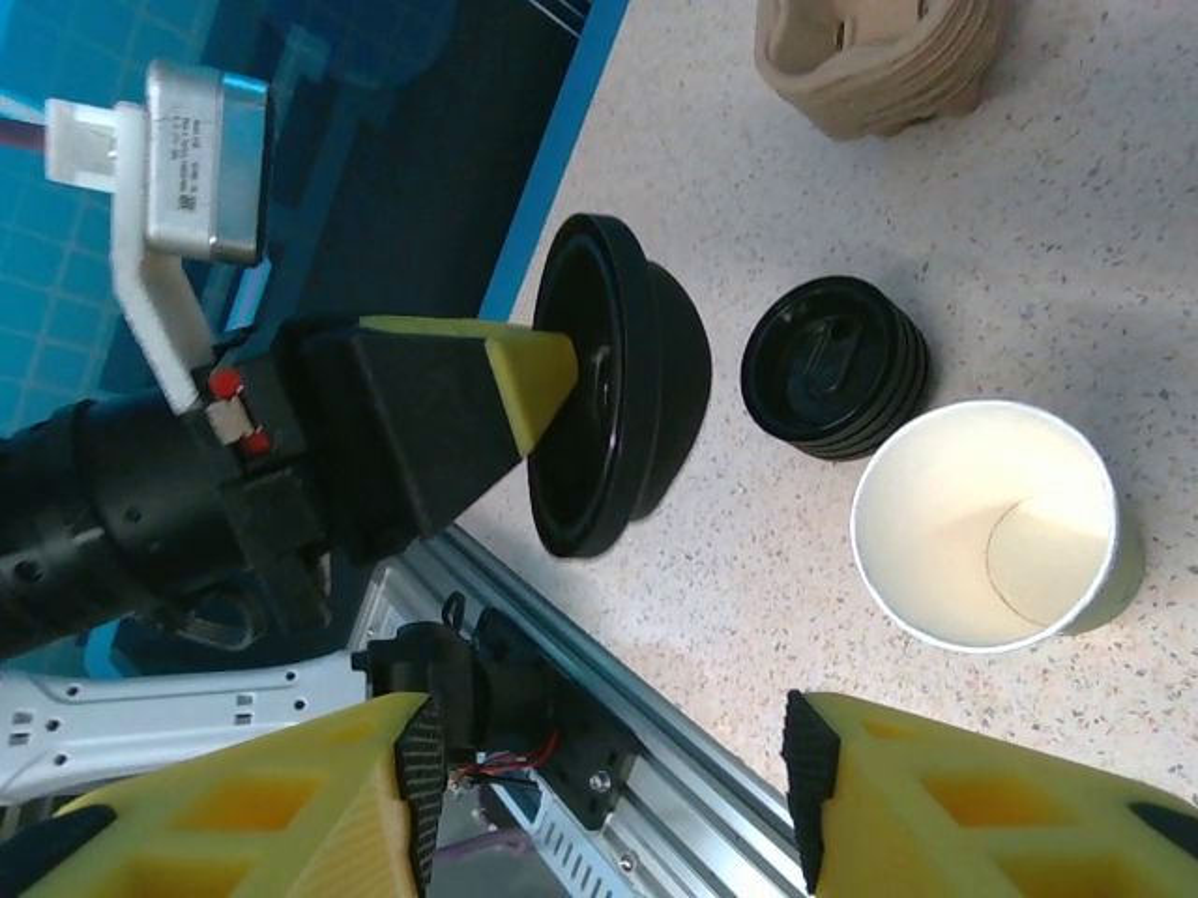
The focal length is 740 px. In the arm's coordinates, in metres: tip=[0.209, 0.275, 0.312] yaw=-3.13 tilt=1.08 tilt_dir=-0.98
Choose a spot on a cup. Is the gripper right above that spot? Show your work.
Cup: pixel (996, 543)
Where the gripper would land: (1157, 732)
Gap right in the picture: about -0.043 m
Gap up in the picture: about 0.085 m
Picture right, in the arm's axes = (cos(yaw), sin(yaw)) = (cos(-3.13), sin(-3.13)) = (-1.000, -0.012)
Picture up, in the arm's axes = (-sin(yaw), cos(yaw)) = (0.012, -1.000)
Move = gap right * picture right + gap up * picture up = -0.043 * (-1.000, -0.012) + 0.085 * (0.012, -1.000) = (0.044, -0.084) m
Goal = tip + move = (0.209, 0.275) + (0.044, -0.084) = (0.253, 0.191) m
Length of the move = sqrt(0.044^2 + (-0.084)^2) = 0.095 m
Lined up (within 0.02 m)? 0.095 >= 0.02, so no
